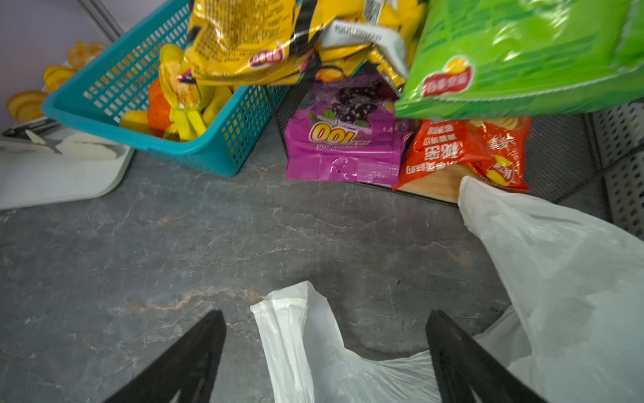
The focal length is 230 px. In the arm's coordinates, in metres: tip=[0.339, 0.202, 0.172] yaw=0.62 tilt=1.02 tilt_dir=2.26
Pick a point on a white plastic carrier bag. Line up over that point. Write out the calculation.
White plastic carrier bag: pixel (557, 279)
Going straight down, the gripper lands at: (340, 333)
Gap right in the picture ≈ 0.190 m
Gap up in the picture ≈ 0.035 m
Picture right, in the arm's axes = (cos(yaw), sin(yaw)) = (cos(0.62), sin(0.62)) = (0.814, 0.581)
Picture up, in the arm's axes = (-sin(yaw), cos(yaw)) = (-0.581, 0.814)
Move = gap right × picture right + gap up × picture up = 0.190 × (0.814, 0.581) + 0.035 × (-0.581, 0.814) = (0.134, 0.139) m
Goal = tip + move = (0.339, 0.202) + (0.134, 0.139) = (0.473, 0.341) m
Length of the move = √(0.134² + 0.139²) = 0.193 m
Lined up before moving (within 0.02 m)? 0.193 ≥ 0.02, so no
